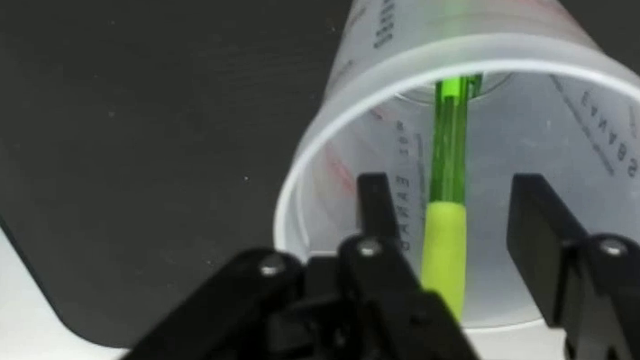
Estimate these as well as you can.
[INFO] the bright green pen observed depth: 6 in
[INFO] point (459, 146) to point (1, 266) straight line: 21 in
